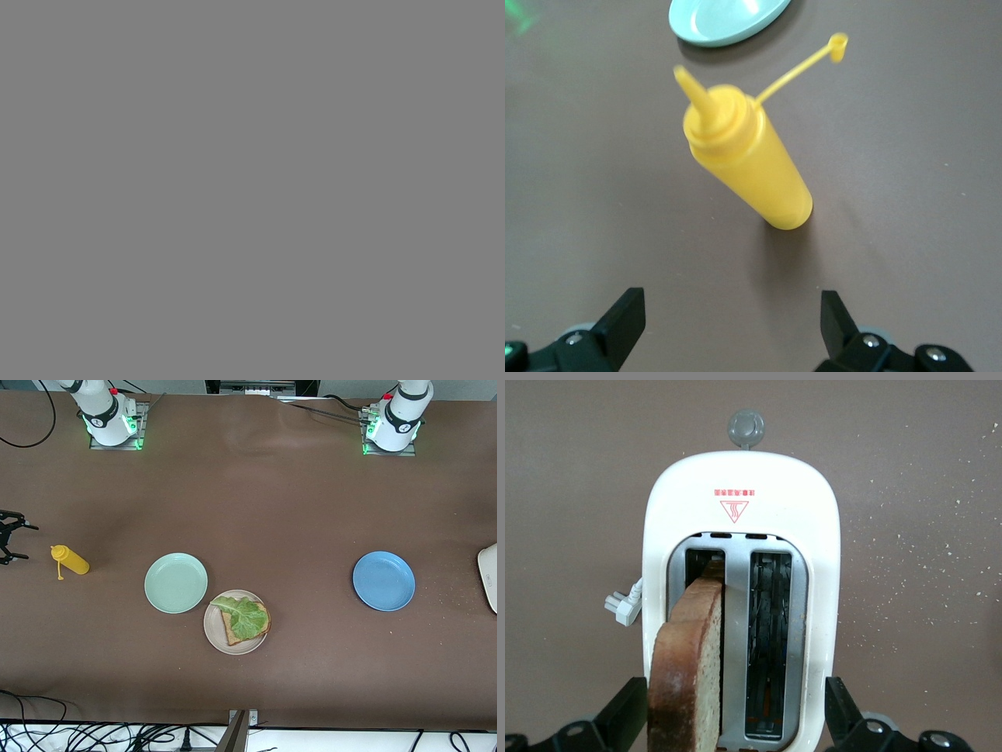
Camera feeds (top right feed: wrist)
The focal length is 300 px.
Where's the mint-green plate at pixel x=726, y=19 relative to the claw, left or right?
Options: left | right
left

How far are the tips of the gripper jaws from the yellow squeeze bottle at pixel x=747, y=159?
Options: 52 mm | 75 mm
75 mm

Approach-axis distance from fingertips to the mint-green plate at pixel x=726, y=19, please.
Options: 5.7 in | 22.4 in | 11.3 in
11.3 in

